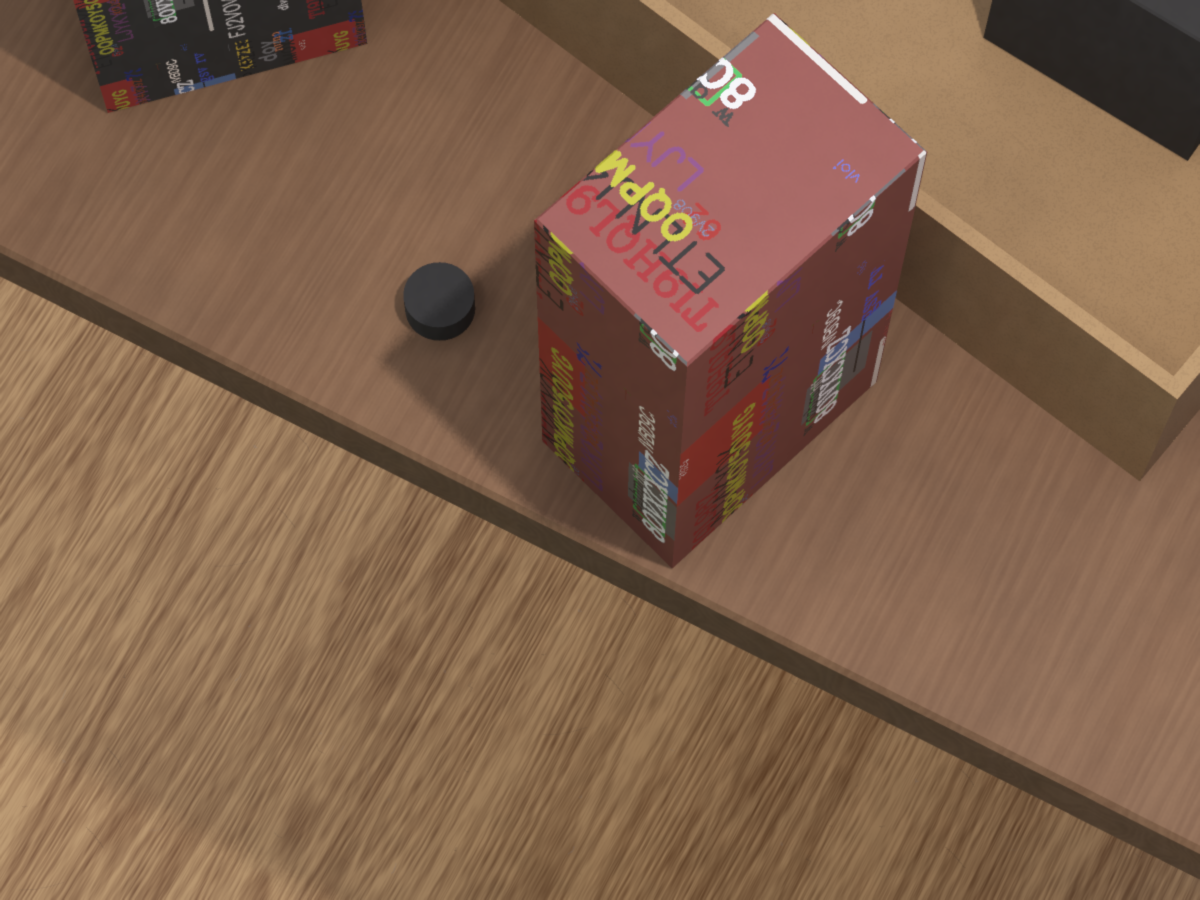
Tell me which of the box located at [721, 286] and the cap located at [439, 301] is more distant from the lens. The cap.
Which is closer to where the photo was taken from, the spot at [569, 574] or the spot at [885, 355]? The spot at [885, 355].
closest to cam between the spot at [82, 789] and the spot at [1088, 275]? The spot at [1088, 275].
